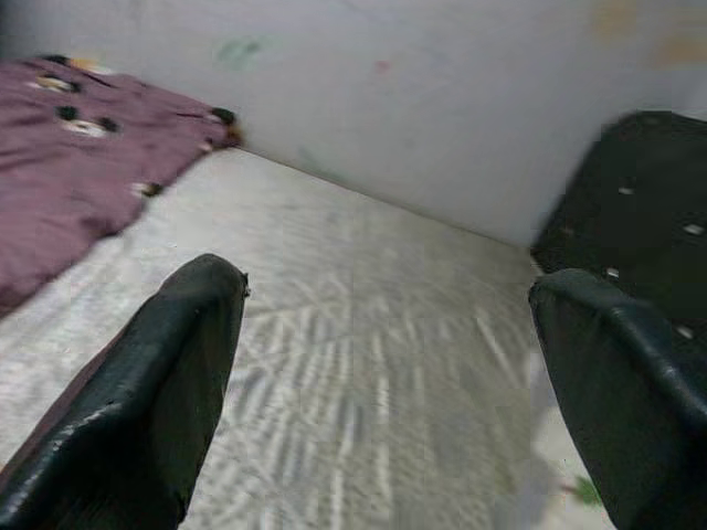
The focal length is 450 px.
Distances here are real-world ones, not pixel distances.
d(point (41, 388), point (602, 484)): 0.610 meters
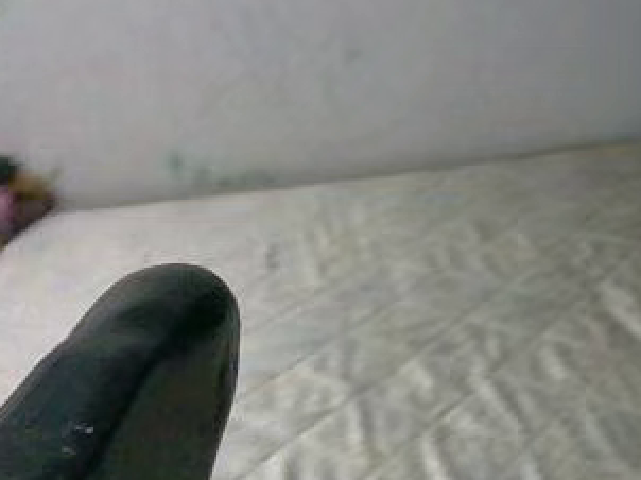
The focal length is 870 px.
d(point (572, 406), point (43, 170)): 0.987 meters
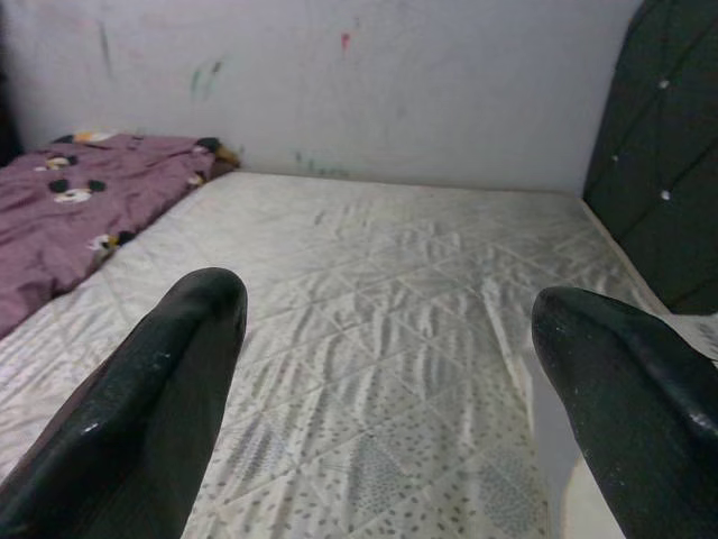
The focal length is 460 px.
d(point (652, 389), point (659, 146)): 1.033 meters
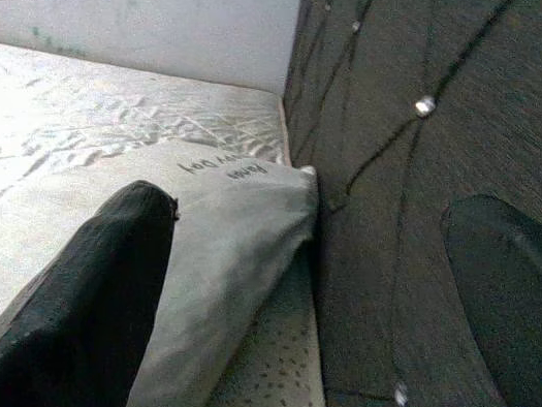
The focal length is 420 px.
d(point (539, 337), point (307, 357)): 0.484 meters
